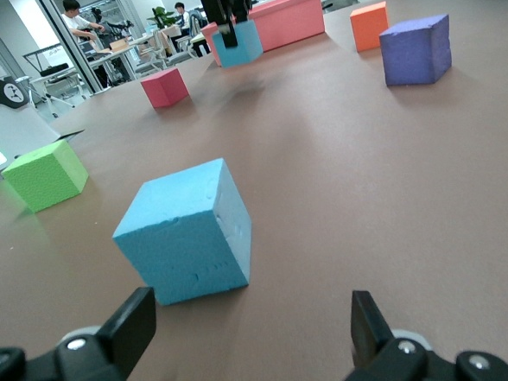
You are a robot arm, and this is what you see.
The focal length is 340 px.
What lateral and vertical jog brings the TCP onto the line toward the block near (183,233) (cm)?
left by 4.1 / up by 2.6
With depth held fixed, what translation aligns the gripper with the green cube (cm)?
left by 26.7 / up by 3.1
Along the direction of approach, how far does the green cube lie ahead of the tips (cm)?
24.4
How far forward of the tool tip is the block near (183,233), along the tool axis (cm)?
2.1
